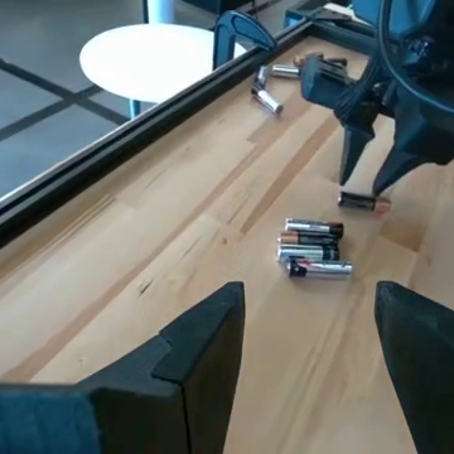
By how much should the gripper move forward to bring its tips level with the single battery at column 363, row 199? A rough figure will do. approx. 0.27 meters
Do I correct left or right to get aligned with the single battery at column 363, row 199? right
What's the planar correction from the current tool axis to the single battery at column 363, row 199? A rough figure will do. right by 0.07 meters, then down by 0.05 meters
